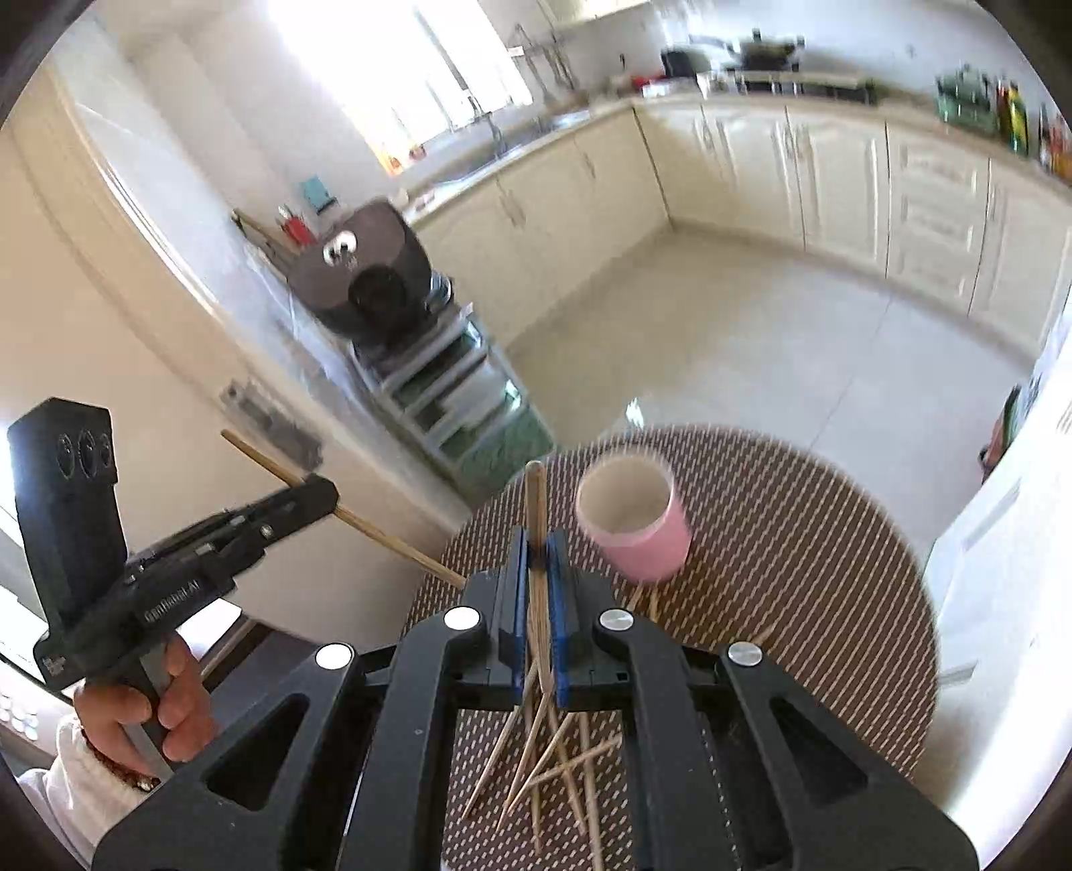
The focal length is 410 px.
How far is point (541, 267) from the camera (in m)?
1.71
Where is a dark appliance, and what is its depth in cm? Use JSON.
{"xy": [370, 283], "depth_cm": 74.1}
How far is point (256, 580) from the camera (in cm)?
39.9
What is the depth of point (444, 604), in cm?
44.5
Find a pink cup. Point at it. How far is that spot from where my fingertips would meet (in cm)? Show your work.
Where the fingertips would meet: at (538, 550), depth ≈ 12.9 cm
Pink cup: at (627, 506), depth ≈ 34.1 cm
Ahead = object depth - fingertip depth = 34.1 - 12.9 = 21.2 cm
Right of the fingertips ≈ 7.7 cm
Down from the fingertips ≈ 2.3 cm
Total distance = √(ahead² + right² + down²) = √(21.2² + 7.7² + 2.3²) = 22.7 cm
